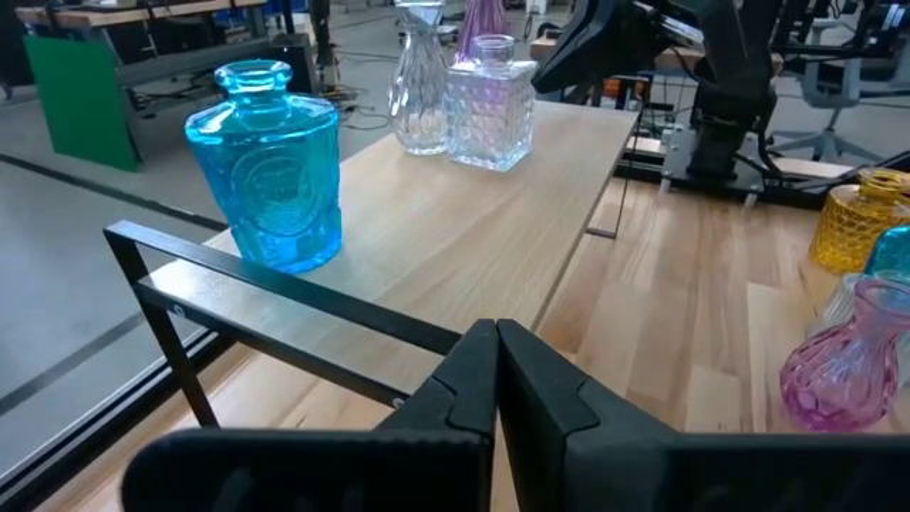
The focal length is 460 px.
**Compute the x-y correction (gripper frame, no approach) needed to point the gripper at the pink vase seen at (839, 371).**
Right 24.0 centimeters and down 11.6 centimeters.

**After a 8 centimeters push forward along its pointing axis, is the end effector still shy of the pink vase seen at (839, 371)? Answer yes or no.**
Yes.

